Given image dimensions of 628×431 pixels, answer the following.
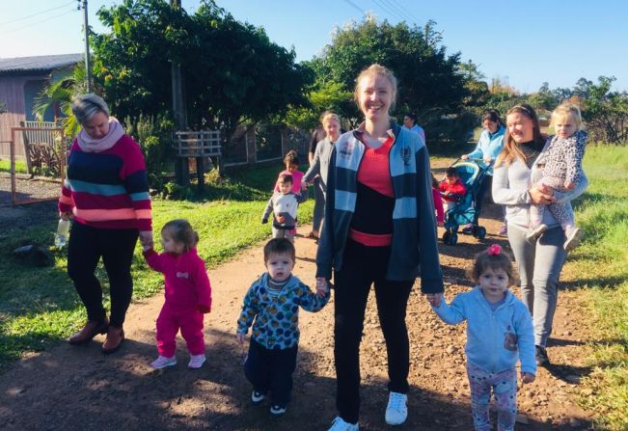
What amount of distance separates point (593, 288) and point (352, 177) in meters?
3.76

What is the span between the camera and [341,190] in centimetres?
284

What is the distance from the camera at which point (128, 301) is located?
13.5ft

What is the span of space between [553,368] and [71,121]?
12401 millimetres

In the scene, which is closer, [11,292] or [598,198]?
[11,292]

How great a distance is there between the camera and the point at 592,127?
2133cm

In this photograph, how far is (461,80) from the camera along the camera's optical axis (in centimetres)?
2430

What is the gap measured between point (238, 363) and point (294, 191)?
255 cm

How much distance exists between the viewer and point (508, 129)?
13.0 feet

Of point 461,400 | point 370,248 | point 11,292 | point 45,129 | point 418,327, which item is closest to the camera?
point 370,248

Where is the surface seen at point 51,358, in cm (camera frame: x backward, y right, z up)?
(-407, -208, -113)

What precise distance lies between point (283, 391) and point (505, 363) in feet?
4.37

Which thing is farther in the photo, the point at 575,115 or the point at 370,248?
the point at 575,115

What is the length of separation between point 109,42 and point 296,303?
11.8m

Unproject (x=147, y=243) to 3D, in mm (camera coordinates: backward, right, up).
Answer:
(-3764, -1224, -205)

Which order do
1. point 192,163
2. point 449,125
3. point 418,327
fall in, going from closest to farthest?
point 418,327 < point 192,163 < point 449,125

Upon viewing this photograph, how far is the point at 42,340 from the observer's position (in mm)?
4363

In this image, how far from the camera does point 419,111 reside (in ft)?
80.7

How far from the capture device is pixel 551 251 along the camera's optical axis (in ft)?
12.1

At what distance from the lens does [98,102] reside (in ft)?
11.9

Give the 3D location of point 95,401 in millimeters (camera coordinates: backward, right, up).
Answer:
(-3457, -1476, -1255)

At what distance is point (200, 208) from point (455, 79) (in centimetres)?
1741

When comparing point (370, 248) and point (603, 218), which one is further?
point (603, 218)
